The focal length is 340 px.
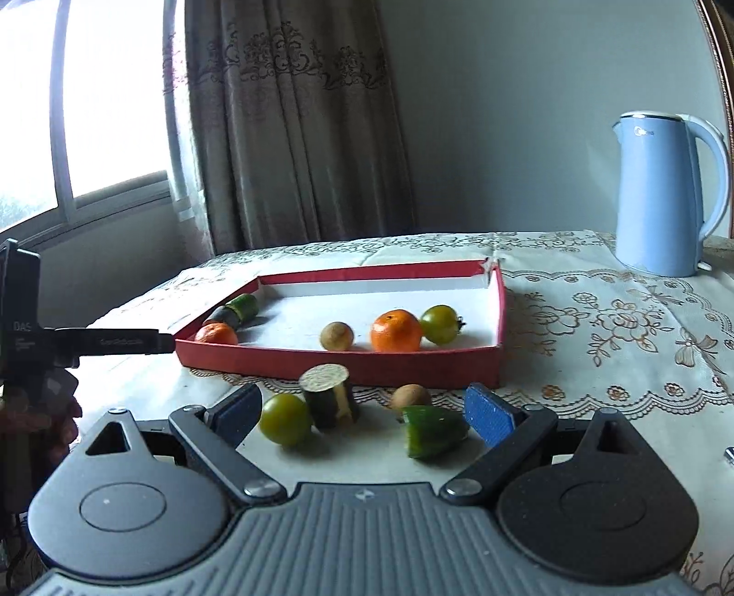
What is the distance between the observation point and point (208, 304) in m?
0.505

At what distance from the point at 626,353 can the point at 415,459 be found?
20.2 cm

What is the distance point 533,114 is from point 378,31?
0.776 meters

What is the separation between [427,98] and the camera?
1.144 meters

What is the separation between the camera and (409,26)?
3.408 ft

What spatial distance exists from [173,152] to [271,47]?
45.8 cm

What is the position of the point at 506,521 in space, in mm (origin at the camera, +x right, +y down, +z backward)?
(23, 35, -45)

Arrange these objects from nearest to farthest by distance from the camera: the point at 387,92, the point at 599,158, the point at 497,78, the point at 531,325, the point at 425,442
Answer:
the point at 425,442 < the point at 531,325 < the point at 599,158 < the point at 497,78 < the point at 387,92

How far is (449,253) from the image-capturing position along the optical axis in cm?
54.8

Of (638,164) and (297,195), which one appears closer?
(638,164)

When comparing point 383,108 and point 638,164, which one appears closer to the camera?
point 638,164

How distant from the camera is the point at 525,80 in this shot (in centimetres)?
84.9

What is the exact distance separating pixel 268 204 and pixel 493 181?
0.763 m

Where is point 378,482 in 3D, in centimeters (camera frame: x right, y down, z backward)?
(0.8, 9.8, -17.3)

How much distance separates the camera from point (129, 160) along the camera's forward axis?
2.763 ft

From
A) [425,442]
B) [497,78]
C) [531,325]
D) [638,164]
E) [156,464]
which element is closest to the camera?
[156,464]

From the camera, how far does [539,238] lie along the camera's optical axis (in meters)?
0.569

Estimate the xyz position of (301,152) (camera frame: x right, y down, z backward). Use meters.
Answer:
(-0.194, -0.479, -0.991)

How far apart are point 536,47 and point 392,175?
78.3 cm

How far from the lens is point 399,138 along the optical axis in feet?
4.244

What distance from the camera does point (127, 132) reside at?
0.816m

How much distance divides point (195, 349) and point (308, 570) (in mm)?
306
